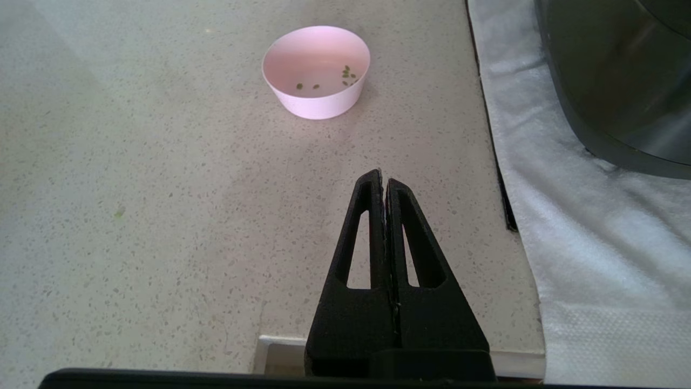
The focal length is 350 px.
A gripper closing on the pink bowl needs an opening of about twelve centimetres.
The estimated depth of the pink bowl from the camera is forty-five centimetres.
